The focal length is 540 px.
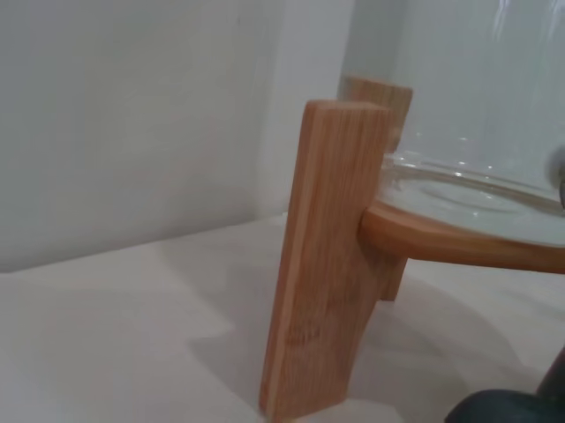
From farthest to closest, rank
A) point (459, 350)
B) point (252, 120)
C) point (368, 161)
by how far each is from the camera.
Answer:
point (252, 120), point (459, 350), point (368, 161)

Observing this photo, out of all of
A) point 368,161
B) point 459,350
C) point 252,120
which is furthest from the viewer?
point 252,120

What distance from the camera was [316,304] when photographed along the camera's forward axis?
22.5 cm

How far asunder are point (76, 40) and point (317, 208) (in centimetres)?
20.3

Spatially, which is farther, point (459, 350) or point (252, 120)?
point (252, 120)

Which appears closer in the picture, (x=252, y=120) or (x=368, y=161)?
(x=368, y=161)

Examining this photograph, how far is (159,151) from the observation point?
39.0 cm

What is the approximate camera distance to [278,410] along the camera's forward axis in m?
0.237

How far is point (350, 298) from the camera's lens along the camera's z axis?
236 millimetres

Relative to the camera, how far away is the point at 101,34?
329mm

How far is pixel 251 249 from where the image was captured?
407 mm

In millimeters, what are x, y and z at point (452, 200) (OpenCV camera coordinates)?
(81, -6, 249)

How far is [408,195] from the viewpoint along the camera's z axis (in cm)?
24.6

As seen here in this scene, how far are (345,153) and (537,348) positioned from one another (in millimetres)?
222

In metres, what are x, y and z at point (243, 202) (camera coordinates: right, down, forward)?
(-0.029, -0.010, 0.467)

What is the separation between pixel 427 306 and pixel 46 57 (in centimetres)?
28.7

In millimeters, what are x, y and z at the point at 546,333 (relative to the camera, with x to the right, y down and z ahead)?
(179, 80, 361)

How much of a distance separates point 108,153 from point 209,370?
171 millimetres

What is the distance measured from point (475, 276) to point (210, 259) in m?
0.210

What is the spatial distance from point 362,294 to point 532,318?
20.0cm

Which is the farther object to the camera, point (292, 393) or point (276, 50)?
point (276, 50)

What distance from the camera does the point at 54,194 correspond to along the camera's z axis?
348 millimetres

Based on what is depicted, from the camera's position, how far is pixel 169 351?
280 mm
